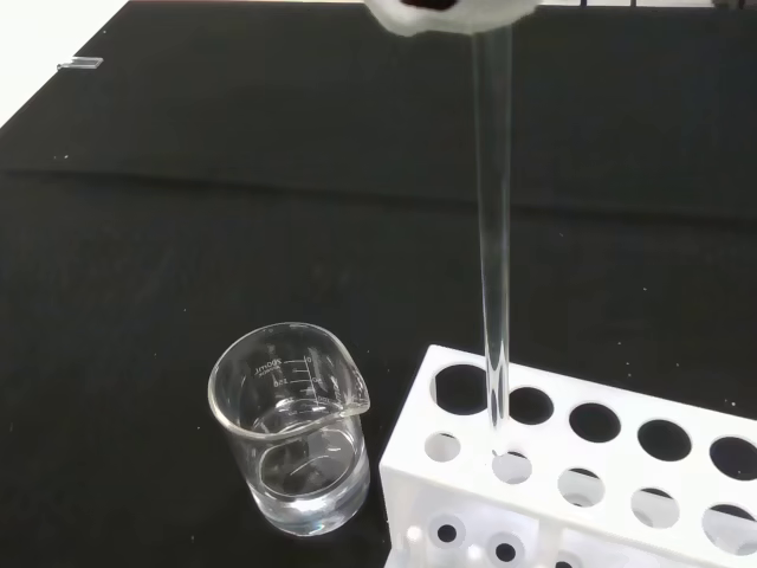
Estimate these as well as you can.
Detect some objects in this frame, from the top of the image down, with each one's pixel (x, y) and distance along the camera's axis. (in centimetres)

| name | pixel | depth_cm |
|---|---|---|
| clear plastic piece | [81, 63] | 77.9 |
| glass beaker | [290, 399] | 39.5 |
| white test tube rack | [561, 499] | 29.0 |

